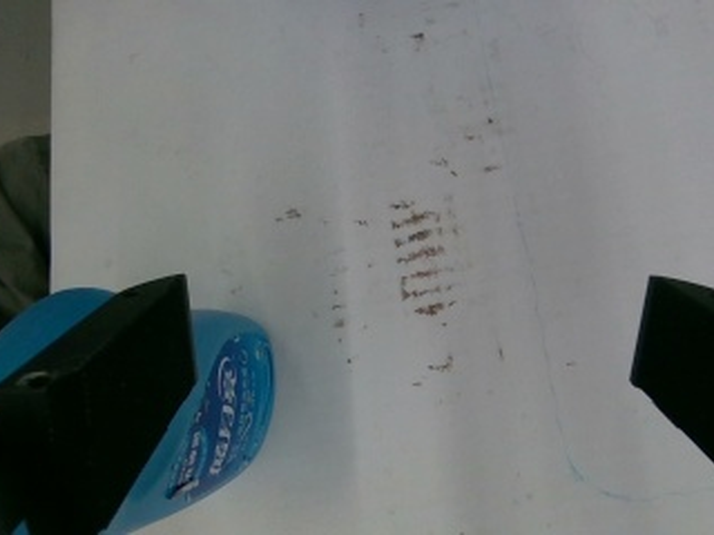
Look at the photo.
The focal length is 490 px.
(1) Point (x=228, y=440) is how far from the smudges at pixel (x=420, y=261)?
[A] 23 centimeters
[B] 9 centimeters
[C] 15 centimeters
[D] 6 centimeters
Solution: [C]
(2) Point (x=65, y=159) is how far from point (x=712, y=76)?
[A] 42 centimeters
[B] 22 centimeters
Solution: [A]
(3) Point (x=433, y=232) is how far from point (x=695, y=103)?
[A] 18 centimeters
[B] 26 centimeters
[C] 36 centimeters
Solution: [A]
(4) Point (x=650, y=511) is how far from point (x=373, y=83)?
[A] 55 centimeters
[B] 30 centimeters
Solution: [B]
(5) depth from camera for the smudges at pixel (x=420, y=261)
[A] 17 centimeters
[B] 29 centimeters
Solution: [B]
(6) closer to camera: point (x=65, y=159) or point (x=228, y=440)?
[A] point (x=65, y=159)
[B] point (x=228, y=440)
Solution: [B]
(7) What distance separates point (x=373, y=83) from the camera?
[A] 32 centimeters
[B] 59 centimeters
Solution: [A]
